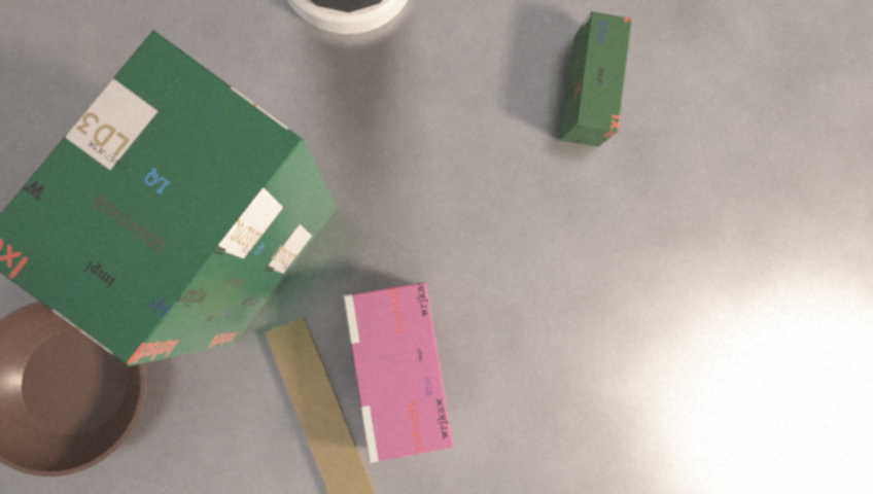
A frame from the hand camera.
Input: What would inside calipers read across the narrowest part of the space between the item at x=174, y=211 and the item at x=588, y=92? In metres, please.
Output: 0.15
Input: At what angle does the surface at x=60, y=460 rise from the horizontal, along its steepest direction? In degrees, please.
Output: 58
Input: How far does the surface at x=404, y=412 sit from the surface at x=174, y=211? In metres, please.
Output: 0.18
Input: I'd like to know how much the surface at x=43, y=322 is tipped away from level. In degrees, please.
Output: 50
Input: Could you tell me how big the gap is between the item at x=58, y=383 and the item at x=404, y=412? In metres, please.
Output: 0.12
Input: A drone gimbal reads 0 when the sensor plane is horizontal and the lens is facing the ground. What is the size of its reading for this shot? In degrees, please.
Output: 7
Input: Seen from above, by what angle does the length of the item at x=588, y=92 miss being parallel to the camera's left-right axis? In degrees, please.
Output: 81
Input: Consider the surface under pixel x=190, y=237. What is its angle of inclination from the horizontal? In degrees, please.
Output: 0
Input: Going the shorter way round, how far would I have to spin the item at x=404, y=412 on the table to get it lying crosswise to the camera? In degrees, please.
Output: 80
